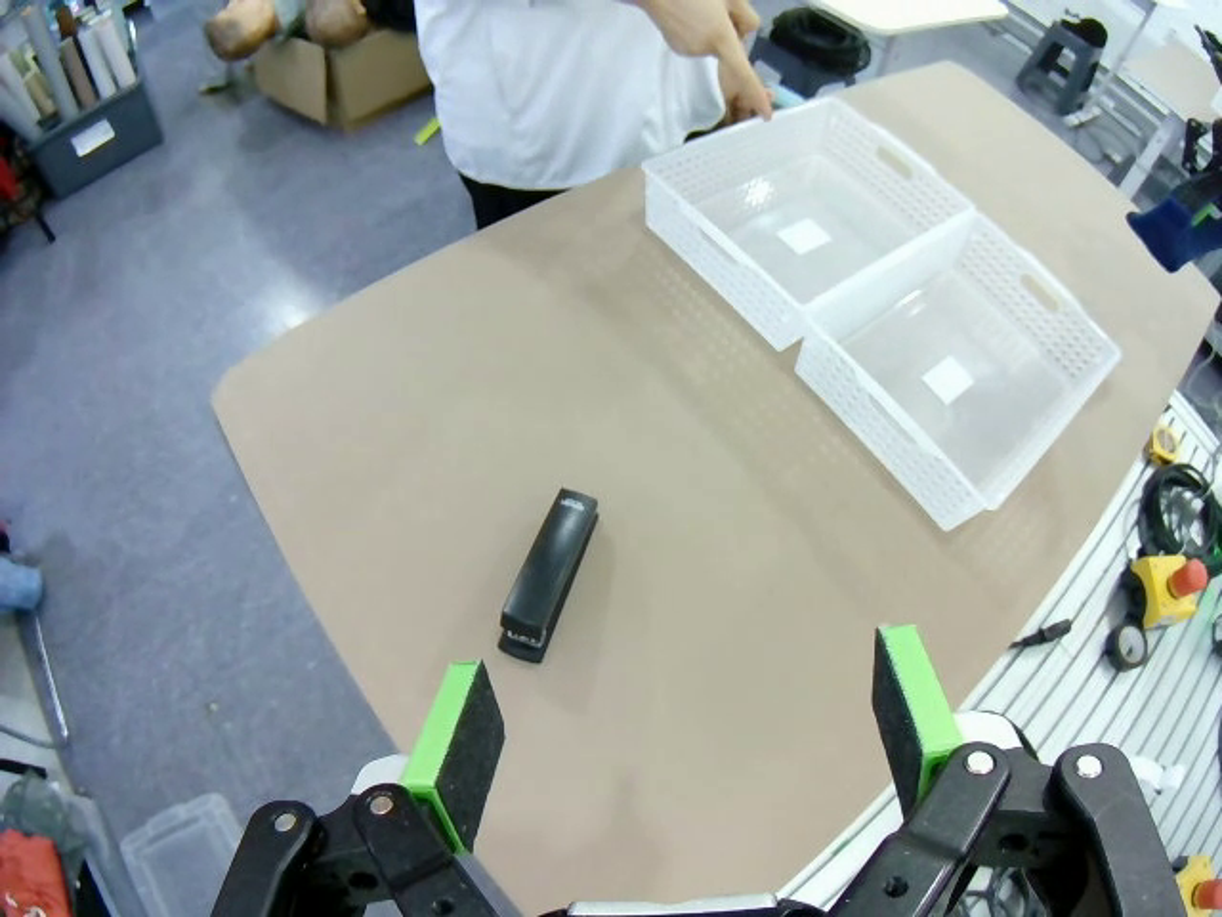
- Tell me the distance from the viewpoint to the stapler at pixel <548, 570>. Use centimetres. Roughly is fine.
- approximately 45 centimetres
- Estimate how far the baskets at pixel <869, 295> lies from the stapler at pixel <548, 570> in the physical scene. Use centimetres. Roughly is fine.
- approximately 38 centimetres
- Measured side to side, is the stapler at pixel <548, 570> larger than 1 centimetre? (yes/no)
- yes
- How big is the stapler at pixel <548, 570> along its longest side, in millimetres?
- approximately 119 millimetres
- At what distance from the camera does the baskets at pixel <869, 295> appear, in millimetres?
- approximately 584 millimetres
